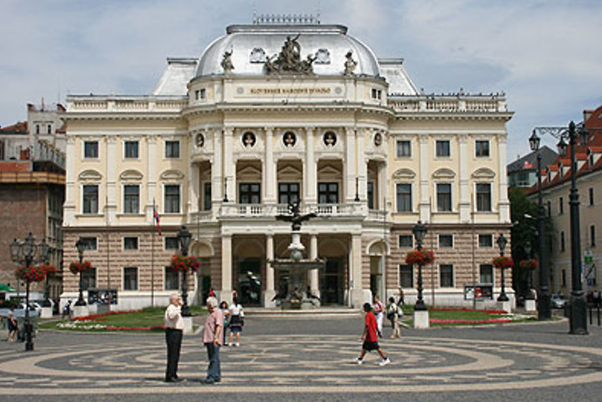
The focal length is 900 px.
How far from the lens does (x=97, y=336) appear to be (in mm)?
40729

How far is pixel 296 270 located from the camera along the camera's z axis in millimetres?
56399

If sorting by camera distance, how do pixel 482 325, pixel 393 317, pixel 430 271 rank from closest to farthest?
pixel 393 317
pixel 482 325
pixel 430 271

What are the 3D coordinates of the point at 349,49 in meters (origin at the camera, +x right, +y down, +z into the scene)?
(4.05, -12.69, 75.39)

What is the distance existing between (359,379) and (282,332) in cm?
1946

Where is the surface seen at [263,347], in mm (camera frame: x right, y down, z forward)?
(-1335, 5218, 32323)

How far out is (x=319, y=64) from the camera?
74.6 m

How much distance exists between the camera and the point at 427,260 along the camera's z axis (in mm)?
54931

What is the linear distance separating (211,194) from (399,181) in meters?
15.6

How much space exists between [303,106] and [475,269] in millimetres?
19401

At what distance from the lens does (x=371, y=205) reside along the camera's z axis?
74826 millimetres

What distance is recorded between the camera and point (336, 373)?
23.1m

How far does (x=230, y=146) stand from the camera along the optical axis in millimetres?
71459

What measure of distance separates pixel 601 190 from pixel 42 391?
6616 cm

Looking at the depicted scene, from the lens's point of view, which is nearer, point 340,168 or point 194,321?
point 194,321

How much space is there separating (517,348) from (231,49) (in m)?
49.7

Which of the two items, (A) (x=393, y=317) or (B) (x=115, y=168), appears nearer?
(A) (x=393, y=317)

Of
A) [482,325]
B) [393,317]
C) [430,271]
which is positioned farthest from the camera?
[430,271]

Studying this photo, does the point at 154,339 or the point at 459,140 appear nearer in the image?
the point at 154,339

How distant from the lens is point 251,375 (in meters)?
22.8

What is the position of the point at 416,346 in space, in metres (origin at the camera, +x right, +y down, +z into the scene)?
(4.09, 5.14, 31.92)

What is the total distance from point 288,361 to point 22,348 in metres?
12.4

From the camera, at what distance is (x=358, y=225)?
6817cm
